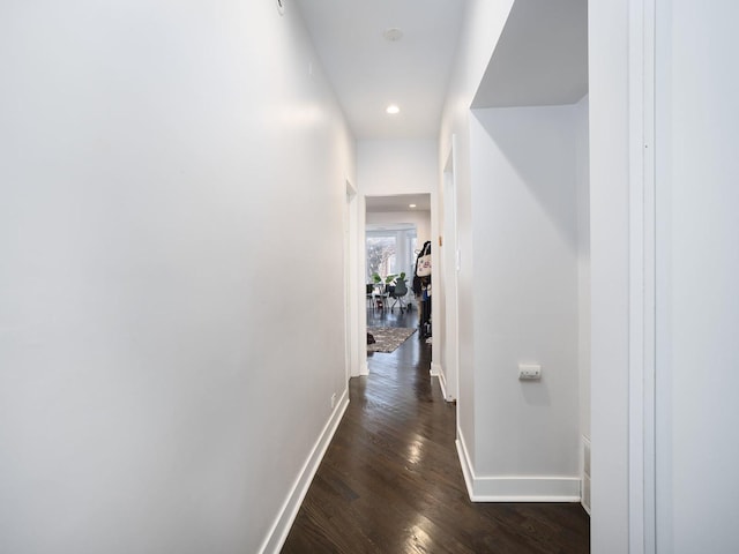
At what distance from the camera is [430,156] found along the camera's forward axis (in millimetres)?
4199

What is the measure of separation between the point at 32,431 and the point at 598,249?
1.04m

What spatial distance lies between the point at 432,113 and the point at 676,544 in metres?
3.68

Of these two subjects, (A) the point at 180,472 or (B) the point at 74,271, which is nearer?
(B) the point at 74,271

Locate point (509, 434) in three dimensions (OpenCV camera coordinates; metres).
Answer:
(0.77, 0.86, 1.96)

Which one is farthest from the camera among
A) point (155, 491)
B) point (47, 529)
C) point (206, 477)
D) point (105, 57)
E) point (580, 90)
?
point (580, 90)

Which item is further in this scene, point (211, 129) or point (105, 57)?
point (211, 129)

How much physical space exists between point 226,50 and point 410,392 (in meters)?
3.21

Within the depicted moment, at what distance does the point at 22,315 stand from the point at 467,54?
232 cm

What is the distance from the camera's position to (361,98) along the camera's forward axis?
3248mm

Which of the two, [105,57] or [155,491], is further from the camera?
[155,491]

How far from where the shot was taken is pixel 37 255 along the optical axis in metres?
0.60

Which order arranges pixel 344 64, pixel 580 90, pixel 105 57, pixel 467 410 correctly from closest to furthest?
pixel 105 57 < pixel 580 90 < pixel 467 410 < pixel 344 64

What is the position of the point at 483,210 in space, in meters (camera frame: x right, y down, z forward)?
(0.61, -0.36, 1.94)

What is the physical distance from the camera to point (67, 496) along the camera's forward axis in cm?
64

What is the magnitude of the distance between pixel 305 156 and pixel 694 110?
1.95 m

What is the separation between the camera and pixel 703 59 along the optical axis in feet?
1.56

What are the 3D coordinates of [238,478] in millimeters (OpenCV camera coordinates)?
(-466, 716, 1272)

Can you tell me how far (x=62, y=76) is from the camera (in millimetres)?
639

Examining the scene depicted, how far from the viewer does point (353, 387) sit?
3809 millimetres

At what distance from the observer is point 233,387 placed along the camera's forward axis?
1.25 m

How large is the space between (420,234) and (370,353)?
3.88 metres

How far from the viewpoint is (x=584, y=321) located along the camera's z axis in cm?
187
